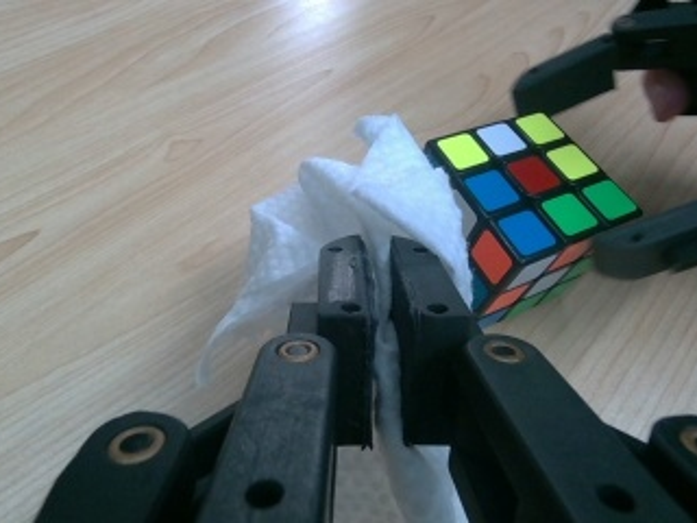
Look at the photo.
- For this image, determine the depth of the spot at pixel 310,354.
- About 7.0 centimeters.
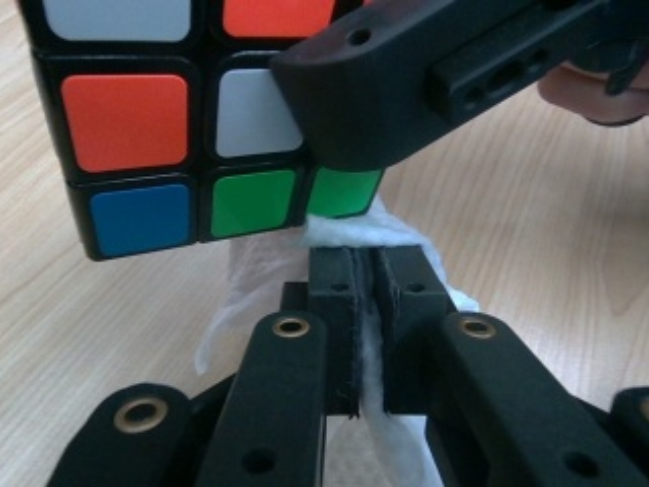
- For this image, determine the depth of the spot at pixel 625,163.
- About 25.2 centimeters.
